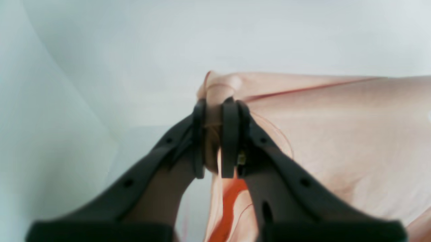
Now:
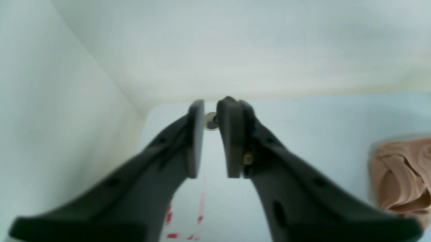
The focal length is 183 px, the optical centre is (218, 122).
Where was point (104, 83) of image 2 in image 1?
[82, 101]
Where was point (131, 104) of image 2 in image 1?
[108, 125]
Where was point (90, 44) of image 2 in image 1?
[73, 60]
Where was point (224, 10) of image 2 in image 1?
[211, 37]
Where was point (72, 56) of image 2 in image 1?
[50, 71]
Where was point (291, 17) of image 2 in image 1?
[271, 48]
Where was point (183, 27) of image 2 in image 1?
[171, 50]
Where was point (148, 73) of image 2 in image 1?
[131, 93]
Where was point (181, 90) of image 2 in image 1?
[164, 112]
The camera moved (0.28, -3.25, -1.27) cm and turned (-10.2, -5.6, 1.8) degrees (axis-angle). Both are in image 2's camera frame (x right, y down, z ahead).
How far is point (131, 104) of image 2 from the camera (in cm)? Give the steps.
In image 1: (108, 125)
Lens distortion: small
Without the rotation = (108, 125) rotated by (10.2, 5.6, -1.8) degrees = (130, 96)
Disparity in y = 96 - 104 = -8 px, too small to triangulate
Depth ≈ 79.1 cm
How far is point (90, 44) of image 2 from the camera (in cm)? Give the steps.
In image 1: (73, 60)
Lens distortion: small
Without the rotation = (73, 60) rotated by (10.2, 5.6, -1.8) degrees = (88, 32)
Disparity in y = 32 - 44 = -12 px
Pixels from centre = 32 - 122 = -90 px
Depth = (focal length · move down - pixels from centre · move ahead) / disparity = (183 · (-3.25) - (-90) · (-1.27)) / (-12) = (-594.75 - 114.3) / (-12) = -709.05 / (-12) = 59.1 cm
